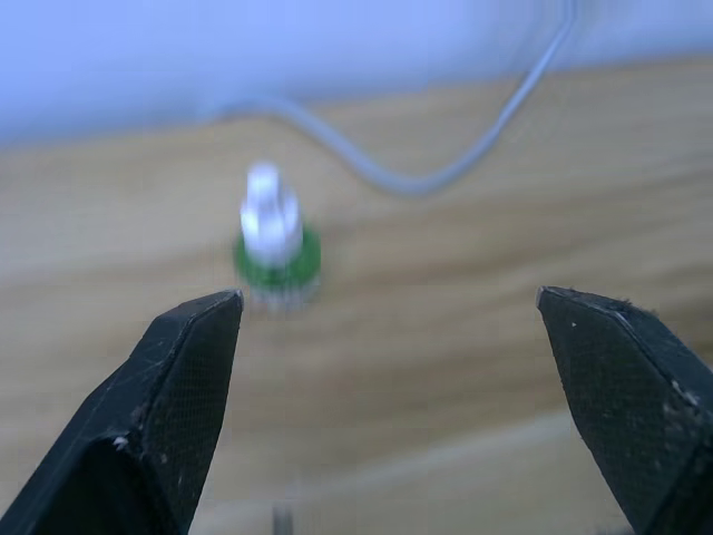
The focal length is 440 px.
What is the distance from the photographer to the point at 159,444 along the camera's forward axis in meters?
0.061

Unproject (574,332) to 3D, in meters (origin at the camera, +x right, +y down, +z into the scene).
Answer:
(0.044, 0.013, 0.089)

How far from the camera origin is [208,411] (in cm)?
7.9

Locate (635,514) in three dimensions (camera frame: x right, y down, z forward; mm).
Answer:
(44, 39, 69)

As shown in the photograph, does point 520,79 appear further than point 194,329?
Yes

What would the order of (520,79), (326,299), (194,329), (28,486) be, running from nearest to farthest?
1. (28,486)
2. (194,329)
3. (326,299)
4. (520,79)

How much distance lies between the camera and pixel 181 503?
66 millimetres

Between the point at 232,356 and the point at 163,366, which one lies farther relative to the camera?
the point at 232,356

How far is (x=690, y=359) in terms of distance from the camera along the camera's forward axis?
6.7 centimetres

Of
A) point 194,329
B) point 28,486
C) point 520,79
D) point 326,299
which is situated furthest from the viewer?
point 520,79

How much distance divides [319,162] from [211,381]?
0.687 feet

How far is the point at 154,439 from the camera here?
0.197 ft

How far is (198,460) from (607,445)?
0.070m

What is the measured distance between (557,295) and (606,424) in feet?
0.098

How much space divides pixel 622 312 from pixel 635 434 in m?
0.021

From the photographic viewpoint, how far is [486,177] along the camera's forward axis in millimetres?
271

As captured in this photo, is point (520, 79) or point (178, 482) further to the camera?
point (520, 79)

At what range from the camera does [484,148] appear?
0.285 m

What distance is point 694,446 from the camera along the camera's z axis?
0.059 metres

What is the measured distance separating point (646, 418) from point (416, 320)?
0.489 ft

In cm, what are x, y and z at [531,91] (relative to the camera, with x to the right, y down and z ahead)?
(12.9, -12.8, 31.9)

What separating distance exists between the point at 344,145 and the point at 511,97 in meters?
0.133

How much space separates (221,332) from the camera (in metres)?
0.088
